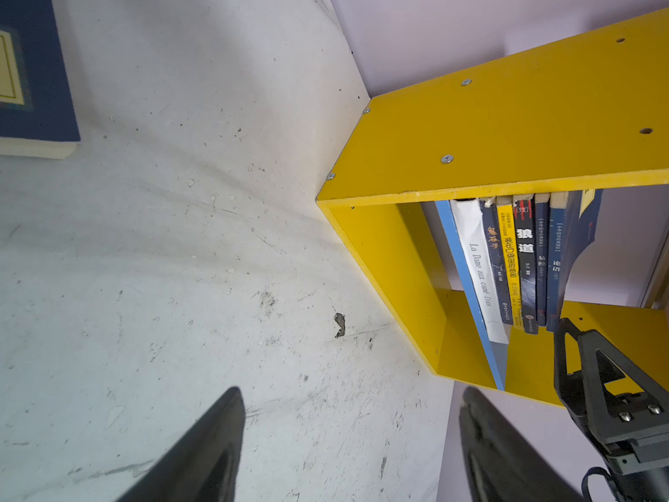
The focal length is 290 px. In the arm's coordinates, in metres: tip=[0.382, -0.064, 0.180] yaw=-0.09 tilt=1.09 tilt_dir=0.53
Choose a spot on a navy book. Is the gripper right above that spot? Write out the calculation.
Navy book: at (10, 100)
Going straight down, the gripper lands at: (131, 339)
Offset right in the image ~ -0.060 m
Offset up in the image ~ 0.110 m
Image right, in the arm's axes = (cos(yaw), sin(yaw)) = (cos(-0.09), sin(-0.09)) = (0.996, -0.090)
Image up, in the arm's axes = (-sin(yaw), cos(yaw)) = (0.090, 0.996)
Move = offset right * image right + offset up * image up = -0.060 * (0.996, -0.090) + 0.110 * (0.090, 0.996) = (-0.050, 0.115) m
Goal = tip + move = (0.382, -0.064) + (-0.050, 0.115) = (0.332, 0.051) m
Distance to move = sqrt((-0.050)**2 + 0.115**2) = 0.125 m
Lined up (within 0.02 m)? 0.125 >= 0.02, so no
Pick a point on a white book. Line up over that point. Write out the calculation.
White book: at (465, 208)
Going straight down, the gripper lands at: (131, 339)
Offset right in the image ~ 0.177 m
Offset up in the image ~ 0.086 m
Image right, in the arm's axes = (cos(yaw), sin(yaw)) = (cos(-0.09), sin(-0.09)) = (0.996, -0.090)
Image up, in the arm's axes = (-sin(yaw), cos(yaw)) = (0.090, 0.996)
Move = offset right * image right + offset up * image up = 0.177 * (0.996, -0.090) + 0.086 * (0.090, 0.996) = (0.184, 0.070) m
Goal = tip + move = (0.382, -0.064) + (0.184, 0.070) = (0.566, 0.006) m
Distance to move = sqrt(0.184**2 + 0.070**2) = 0.197 m
Lined up already (within 0.02 m)? 0.197 >= 0.02, so no
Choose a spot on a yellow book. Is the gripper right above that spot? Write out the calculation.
Yellow book: at (503, 201)
Going straight down, the gripper lands at: (131, 339)
Offset right in the image ~ 0.173 m
Offset up in the image ~ 0.088 m
Image right, in the arm's axes = (cos(yaw), sin(yaw)) = (cos(-0.09), sin(-0.09)) = (0.996, -0.090)
Image up, in the arm's axes = (-sin(yaw), cos(yaw)) = (0.090, 0.996)
Move = offset right * image right + offset up * image up = 0.173 * (0.996, -0.090) + 0.088 * (0.090, 0.996) = (0.180, 0.072) m
Goal = tip + move = (0.382, -0.064) + (0.180, 0.072) = (0.562, 0.008) m
Distance to move = sqrt(0.180**2 + 0.072**2) = 0.194 m
Lined up (within 0.02 m)? 0.194 >= 0.02, so no
